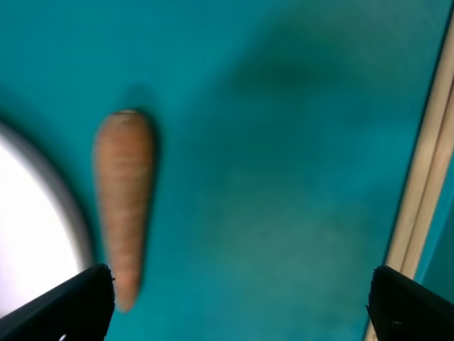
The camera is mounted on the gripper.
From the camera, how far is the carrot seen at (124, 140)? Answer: It's about 14.6cm away.
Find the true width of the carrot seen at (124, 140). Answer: It's about 2.4cm across.
